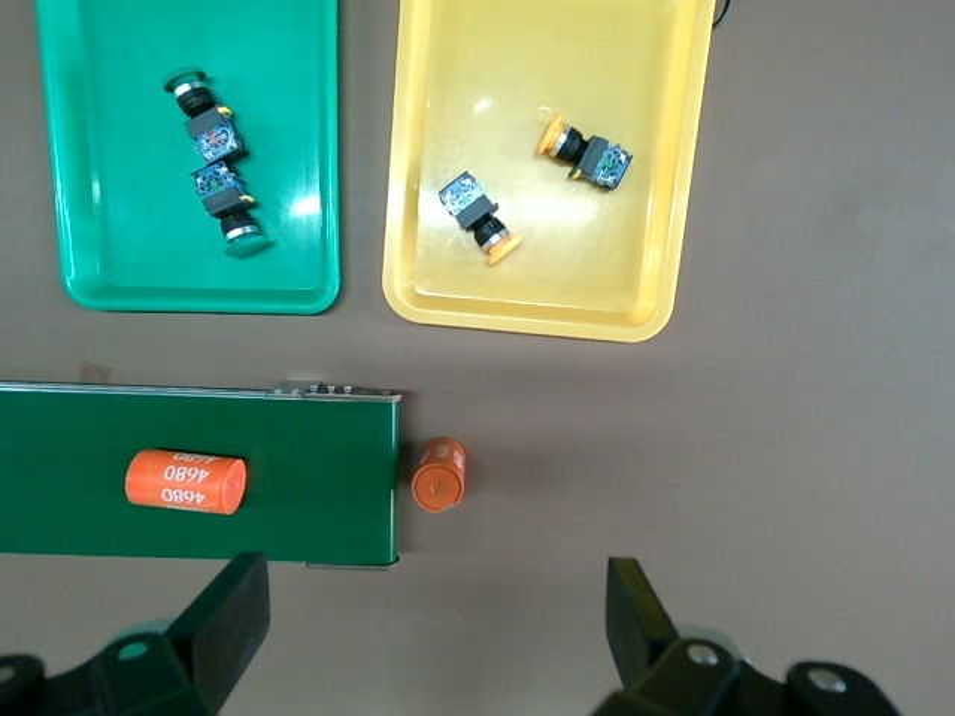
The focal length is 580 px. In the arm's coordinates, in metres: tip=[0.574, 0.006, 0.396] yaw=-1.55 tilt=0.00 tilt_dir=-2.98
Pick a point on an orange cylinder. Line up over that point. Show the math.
Orange cylinder: at (164, 478)
Spot straight below the gripper: (466, 373)
Error right in the image: about -0.252 m
Error up in the image: about -0.073 m
Image right, in the arm's axes = (cos(yaw), sin(yaw)) = (cos(-1.55), sin(-1.55)) = (0.021, -1.000)
Image up, in the arm's axes = (-sin(yaw), cos(yaw)) = (1.000, 0.021)
Move = error right * image right + error up * image up = -0.252 * (0.021, -1.000) + (-0.073) * (1.000, 0.021) = (-0.078, 0.250) m
Target = tip + move = (0.574, 0.006) + (-0.078, 0.250) = (0.496, 0.256) m
Length of the move = sqrt((-0.078)^2 + 0.250^2) = 0.262 m
Lined up to begin with (within 0.02 m)? 0.262 >= 0.02, so no
